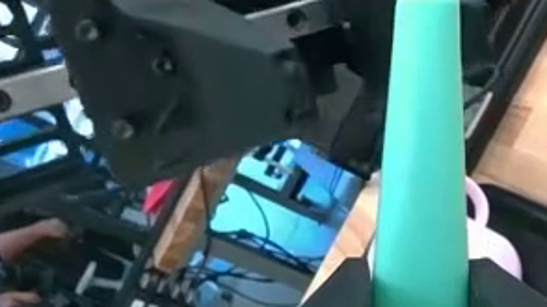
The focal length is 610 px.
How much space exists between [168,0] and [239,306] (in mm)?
1810

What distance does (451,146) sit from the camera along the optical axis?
0.340 feet

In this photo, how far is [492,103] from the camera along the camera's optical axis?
53.0 centimetres

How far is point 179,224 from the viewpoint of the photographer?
5.209 feet

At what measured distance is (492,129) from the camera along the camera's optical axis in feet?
1.752

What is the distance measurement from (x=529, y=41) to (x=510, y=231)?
189mm

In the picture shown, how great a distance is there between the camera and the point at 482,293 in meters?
0.089

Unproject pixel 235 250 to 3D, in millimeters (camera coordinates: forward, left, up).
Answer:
(1692, 99, -267)

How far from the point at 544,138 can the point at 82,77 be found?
0.419m

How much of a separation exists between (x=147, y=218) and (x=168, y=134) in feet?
5.434

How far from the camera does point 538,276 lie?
407 mm

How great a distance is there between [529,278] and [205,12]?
37.0 centimetres

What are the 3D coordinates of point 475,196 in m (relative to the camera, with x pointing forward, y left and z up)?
(0.465, -0.161, -0.034)

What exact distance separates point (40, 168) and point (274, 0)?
7.8 cm

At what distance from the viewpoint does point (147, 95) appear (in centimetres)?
13.9

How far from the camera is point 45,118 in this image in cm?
17.0

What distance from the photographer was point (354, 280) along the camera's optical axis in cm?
9.3

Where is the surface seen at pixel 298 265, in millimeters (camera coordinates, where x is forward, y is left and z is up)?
(1771, -77, -327)
